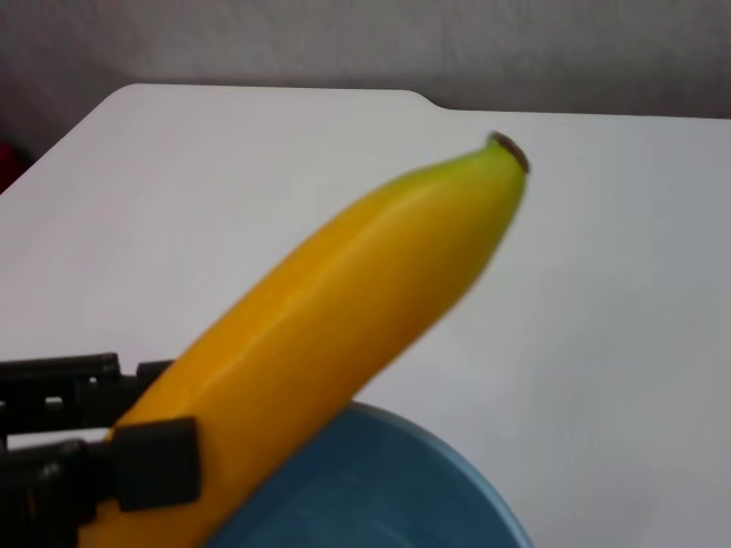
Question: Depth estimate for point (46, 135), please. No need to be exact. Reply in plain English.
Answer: The distance between the lens and point (46, 135) is 94 centimeters.

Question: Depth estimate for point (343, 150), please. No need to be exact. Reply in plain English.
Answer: The distance between the lens and point (343, 150) is 55 centimeters.

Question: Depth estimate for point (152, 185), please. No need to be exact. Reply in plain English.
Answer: The distance between the lens and point (152, 185) is 60 centimeters.

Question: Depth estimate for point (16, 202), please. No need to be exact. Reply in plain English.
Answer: The distance between the lens and point (16, 202) is 66 centimeters.

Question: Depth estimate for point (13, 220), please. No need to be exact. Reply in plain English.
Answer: The distance between the lens and point (13, 220) is 64 centimeters.

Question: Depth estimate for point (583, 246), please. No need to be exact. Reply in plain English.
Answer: The distance between the lens and point (583, 246) is 40 centimeters.

